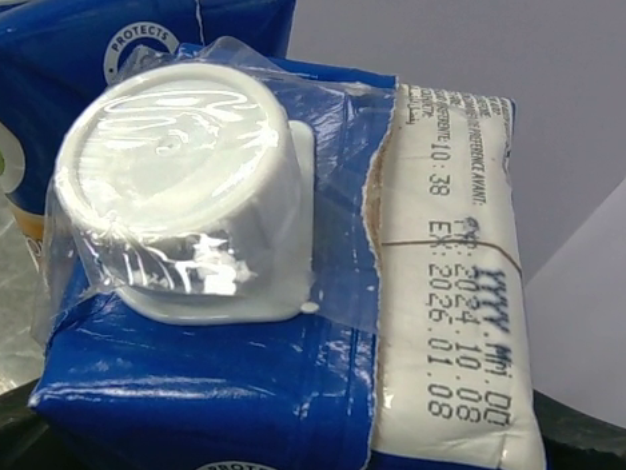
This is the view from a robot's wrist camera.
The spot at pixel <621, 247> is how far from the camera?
approximately 45.0 cm
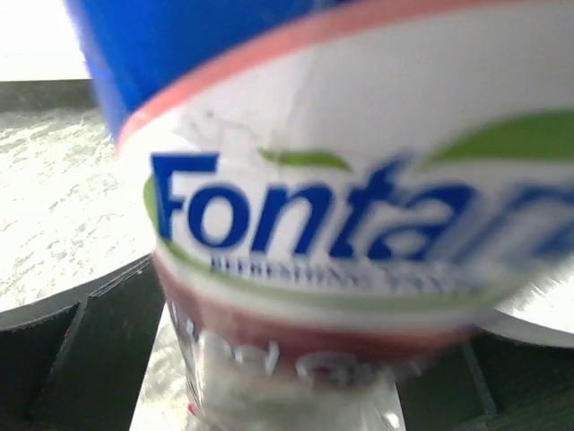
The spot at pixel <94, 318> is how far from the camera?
approximately 9.1 cm
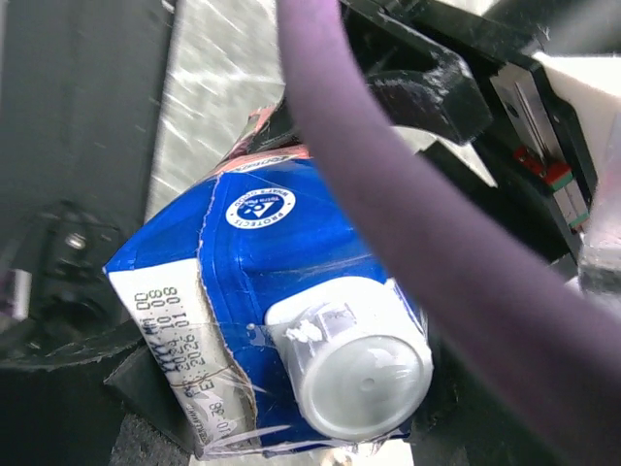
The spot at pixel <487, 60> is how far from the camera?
approximately 10.4 cm
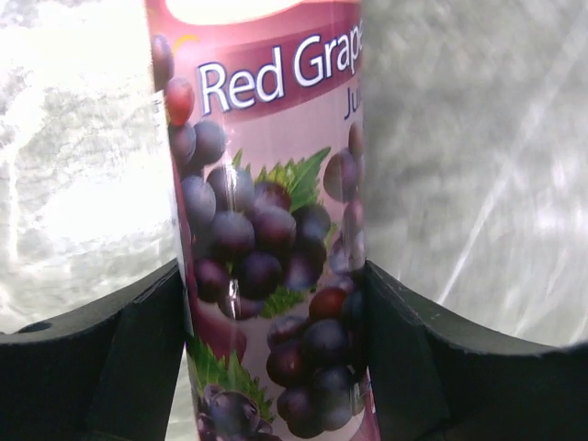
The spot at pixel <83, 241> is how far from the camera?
approximately 19.3 cm
